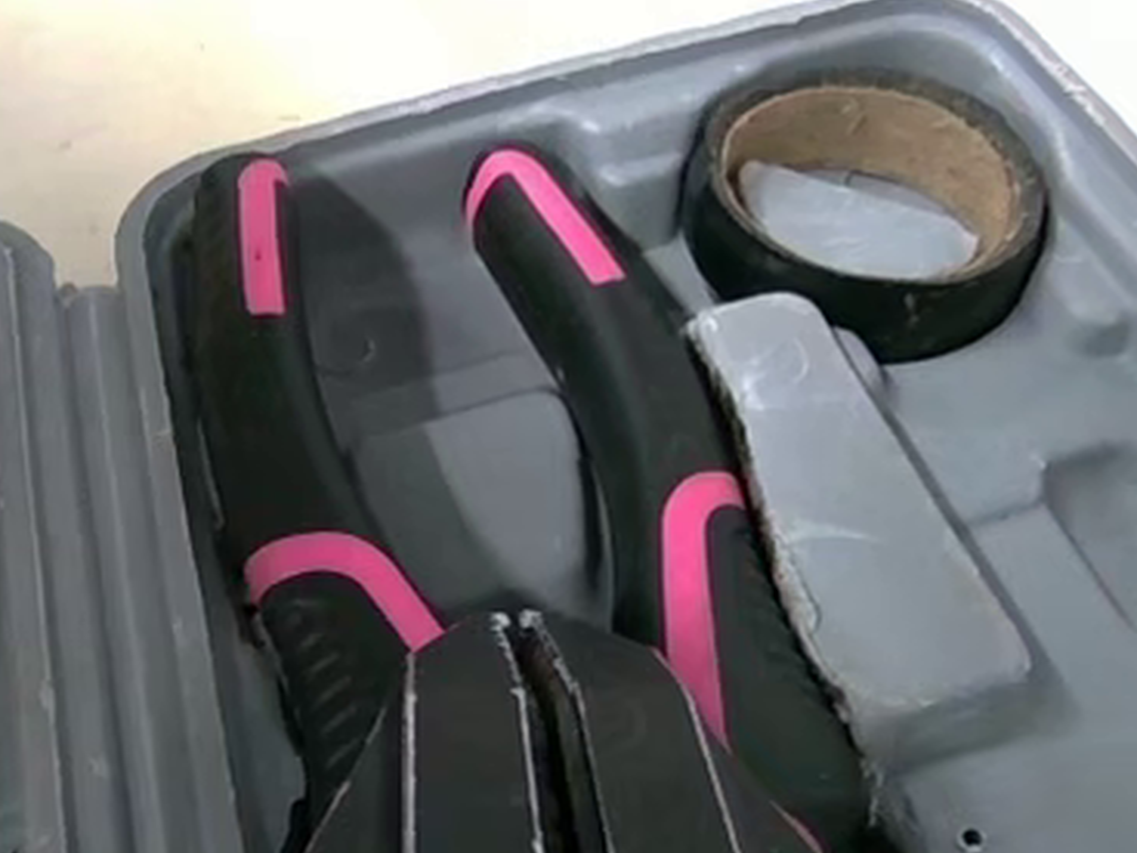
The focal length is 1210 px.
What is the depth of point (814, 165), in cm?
14.6
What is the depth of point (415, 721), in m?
0.076
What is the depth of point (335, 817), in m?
0.070
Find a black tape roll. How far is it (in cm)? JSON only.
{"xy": [916, 134], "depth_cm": 13.9}
